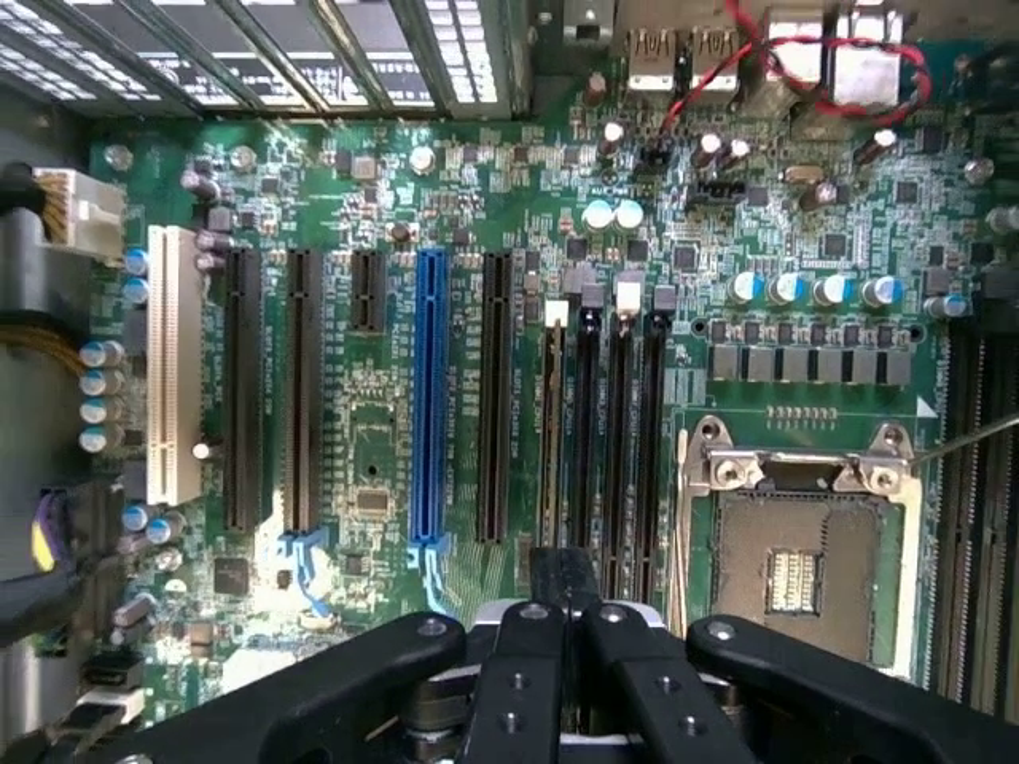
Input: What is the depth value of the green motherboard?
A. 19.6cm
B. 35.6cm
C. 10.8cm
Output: A
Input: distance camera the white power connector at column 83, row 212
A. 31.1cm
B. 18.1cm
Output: B
